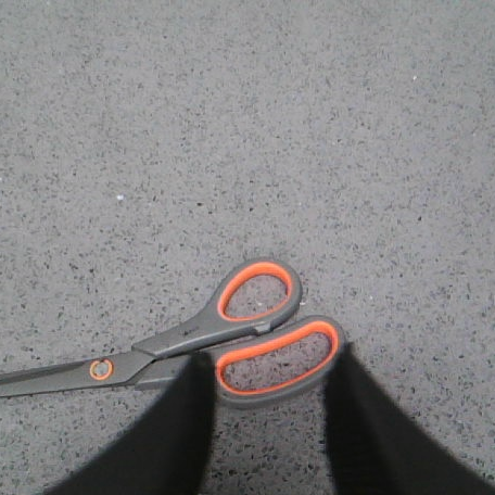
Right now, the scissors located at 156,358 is 16.0 centimetres from the gripper tips.
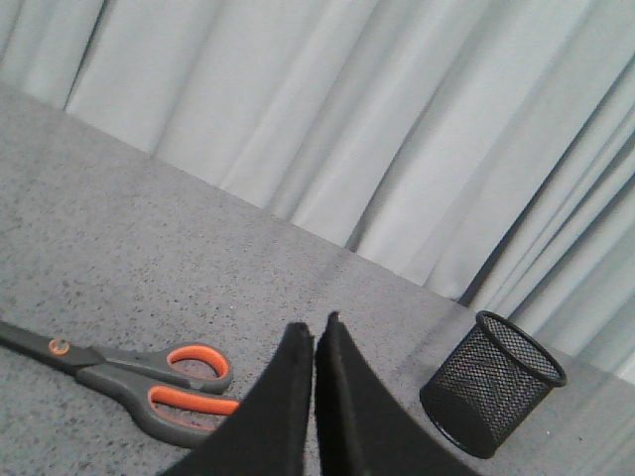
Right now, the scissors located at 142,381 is 19.8 centimetres from the gripper tips.
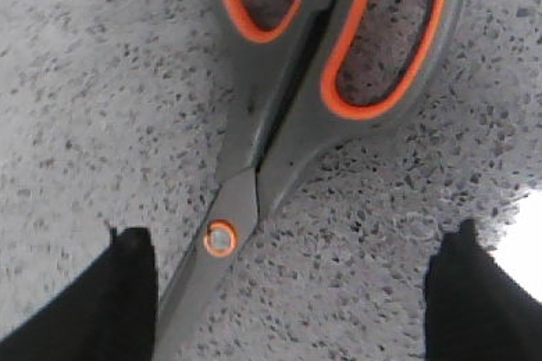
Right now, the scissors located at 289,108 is 8.8 centimetres from the gripper tips.
